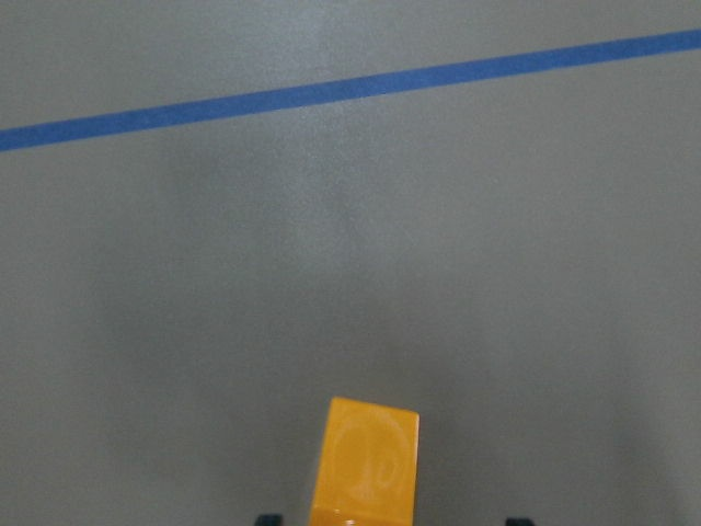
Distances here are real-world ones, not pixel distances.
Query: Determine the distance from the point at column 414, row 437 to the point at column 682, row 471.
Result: about 0.108 m
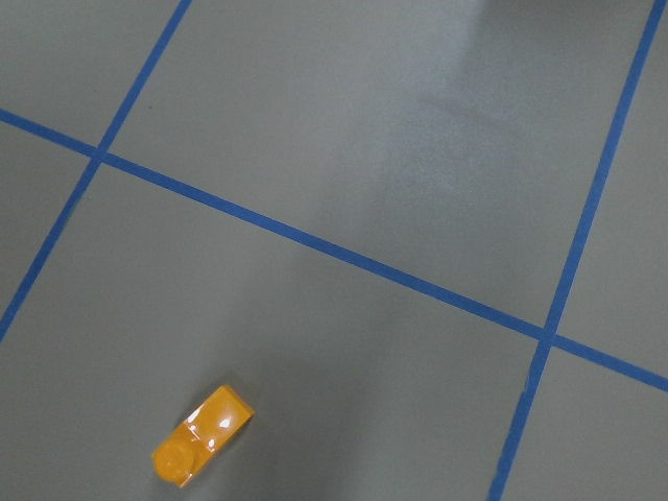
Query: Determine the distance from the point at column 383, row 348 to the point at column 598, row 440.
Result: about 0.174 m
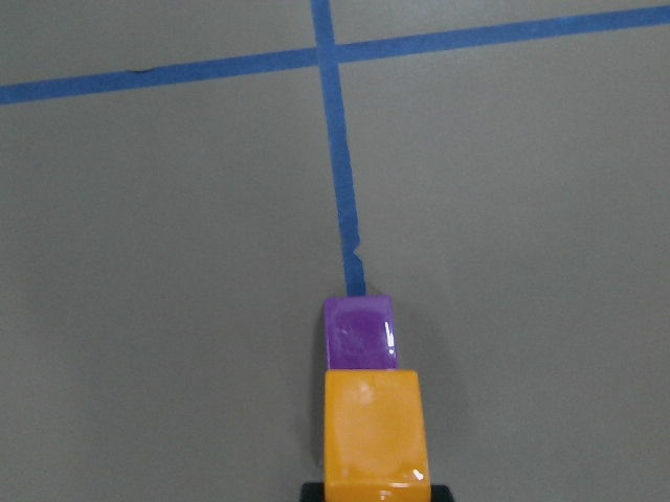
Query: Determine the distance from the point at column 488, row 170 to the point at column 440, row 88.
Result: about 0.050 m
